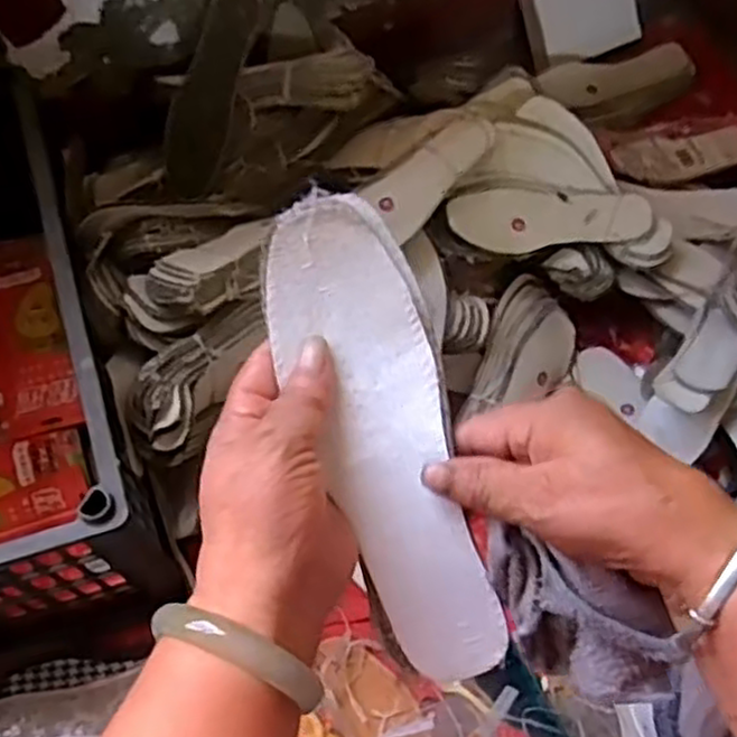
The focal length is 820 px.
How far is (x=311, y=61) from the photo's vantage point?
944 mm

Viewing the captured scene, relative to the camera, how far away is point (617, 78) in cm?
116.1

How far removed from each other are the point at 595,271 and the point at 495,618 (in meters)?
0.631

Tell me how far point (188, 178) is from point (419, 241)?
0.274m

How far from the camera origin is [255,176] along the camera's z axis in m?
0.966

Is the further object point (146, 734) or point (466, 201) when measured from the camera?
point (466, 201)

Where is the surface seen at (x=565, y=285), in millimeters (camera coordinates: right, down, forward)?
(216, -89, 915)

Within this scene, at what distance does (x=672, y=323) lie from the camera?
93.5 cm

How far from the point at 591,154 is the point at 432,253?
230 millimetres

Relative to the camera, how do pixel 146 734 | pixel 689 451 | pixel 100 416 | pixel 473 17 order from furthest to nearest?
pixel 473 17
pixel 689 451
pixel 100 416
pixel 146 734

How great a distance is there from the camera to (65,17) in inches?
34.42

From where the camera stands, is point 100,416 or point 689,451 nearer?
point 100,416

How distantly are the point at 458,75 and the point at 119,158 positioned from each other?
1.327ft

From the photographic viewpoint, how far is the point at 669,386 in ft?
2.534

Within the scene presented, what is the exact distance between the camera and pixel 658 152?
1.025m

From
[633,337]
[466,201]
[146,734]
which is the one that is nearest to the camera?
[146,734]

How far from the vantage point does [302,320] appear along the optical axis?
1.191 ft

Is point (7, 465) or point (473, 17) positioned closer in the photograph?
point (7, 465)

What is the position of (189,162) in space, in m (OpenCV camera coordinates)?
(-0.197, -0.222, 0.940)

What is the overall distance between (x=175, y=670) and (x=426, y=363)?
16.6 cm

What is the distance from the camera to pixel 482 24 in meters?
1.193

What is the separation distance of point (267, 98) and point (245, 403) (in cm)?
66.9

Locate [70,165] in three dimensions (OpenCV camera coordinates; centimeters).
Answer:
(-30.4, -20.3, 87.0)
